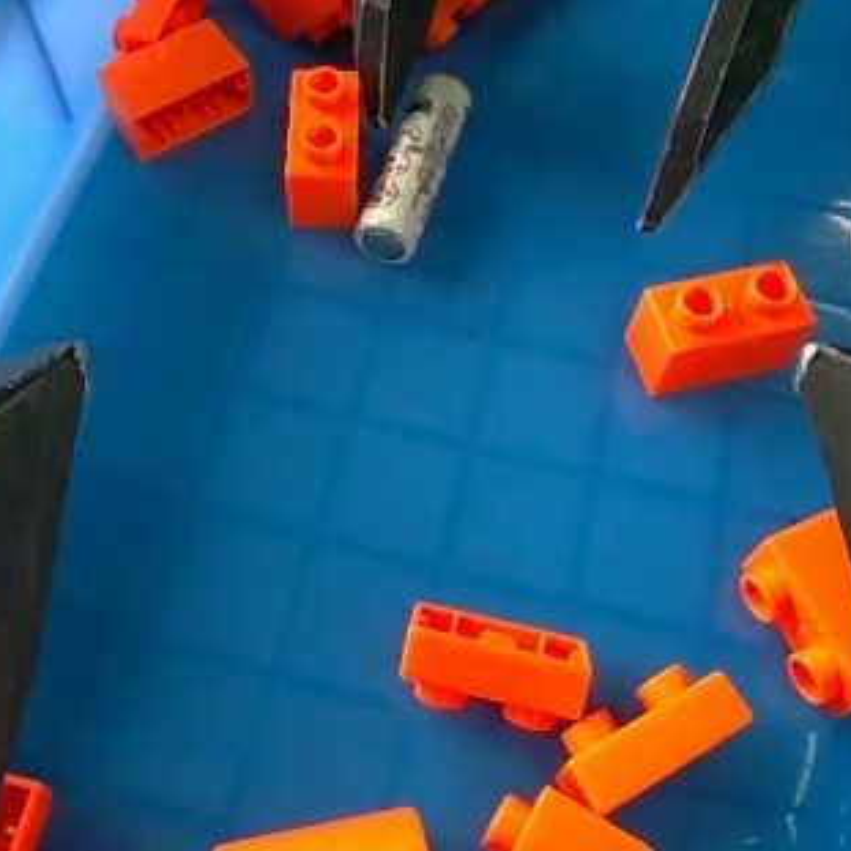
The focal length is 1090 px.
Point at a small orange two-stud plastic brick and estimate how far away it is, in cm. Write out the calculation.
Position in the image: (800, 578)
Opposite edges: (782, 532), (842, 713)
Apparent size = sqrt((842 - 782)^2 + (713 - 532)^2) = 191 px
Real size ≈ 3.1 cm
Distance = focal length * real size / apparent size = 1090 * 3.1 / 191 = 17.7 cm
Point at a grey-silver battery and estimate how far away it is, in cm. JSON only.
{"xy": [392, 223], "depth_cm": 21.8}
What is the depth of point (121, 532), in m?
0.20
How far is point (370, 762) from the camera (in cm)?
17.8
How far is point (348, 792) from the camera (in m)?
0.18
